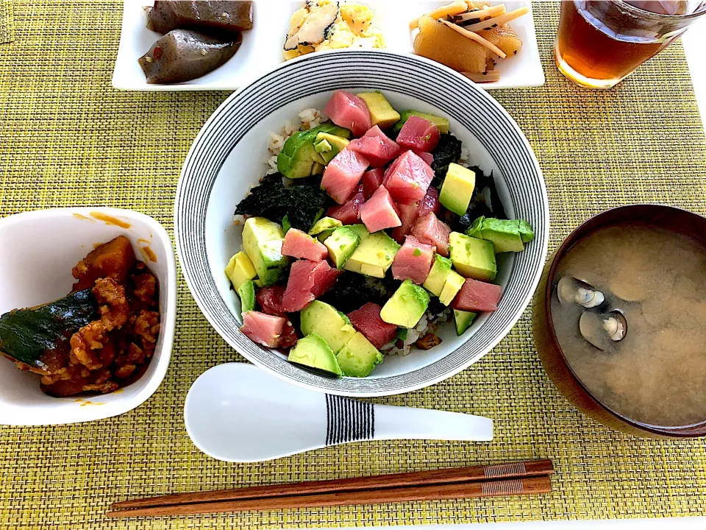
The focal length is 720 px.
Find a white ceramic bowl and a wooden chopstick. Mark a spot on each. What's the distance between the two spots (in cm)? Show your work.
White ceramic bowl: pixel (243, 168), depth: about 37.3 cm
Wooden chopstick: pixel (356, 497), depth: about 35.7 cm
Offset across the image: about 17.4 cm
Depth offset = 37.3 - 35.7 = 1.6 cm
Total distance = sqrt(offset across the image^2 + depth offset^2) = sqrt(17.4^2 + 1.6^2) = 17.5 cm
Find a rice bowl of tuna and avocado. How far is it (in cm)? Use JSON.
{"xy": [361, 228], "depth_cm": 34.7}
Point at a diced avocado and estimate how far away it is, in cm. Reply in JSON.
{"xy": [304, 151], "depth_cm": 36.4}
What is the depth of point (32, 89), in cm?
44.4
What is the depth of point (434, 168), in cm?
36.4
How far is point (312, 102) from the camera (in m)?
0.378
